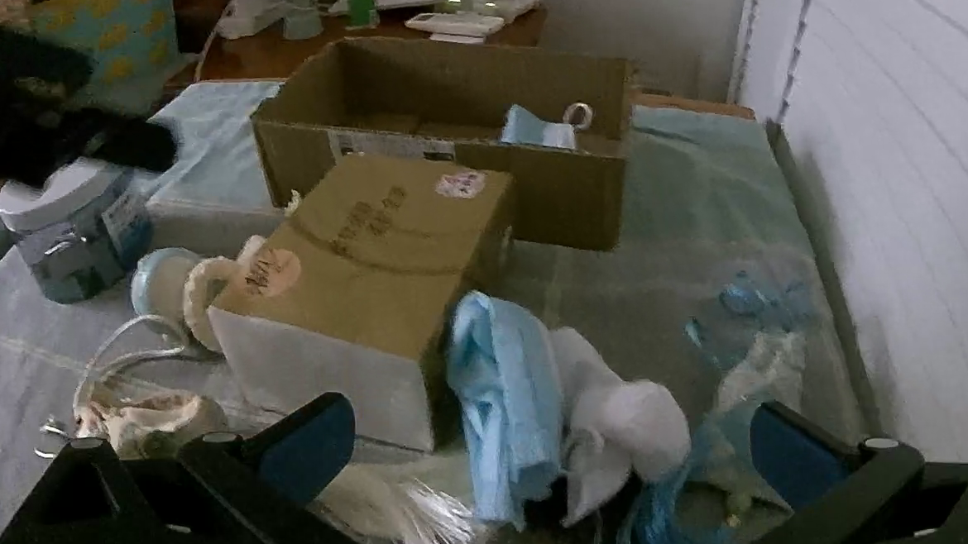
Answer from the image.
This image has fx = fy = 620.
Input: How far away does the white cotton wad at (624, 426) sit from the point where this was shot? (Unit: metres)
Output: I'd say 0.205 metres.
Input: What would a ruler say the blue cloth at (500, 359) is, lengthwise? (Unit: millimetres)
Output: Best guess, 74 millimetres.
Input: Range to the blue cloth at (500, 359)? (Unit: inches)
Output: Depth: 8.3 inches.
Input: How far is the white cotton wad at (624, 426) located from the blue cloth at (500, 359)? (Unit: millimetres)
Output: Roughly 48 millimetres.
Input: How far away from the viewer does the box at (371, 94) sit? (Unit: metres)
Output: About 0.449 metres.
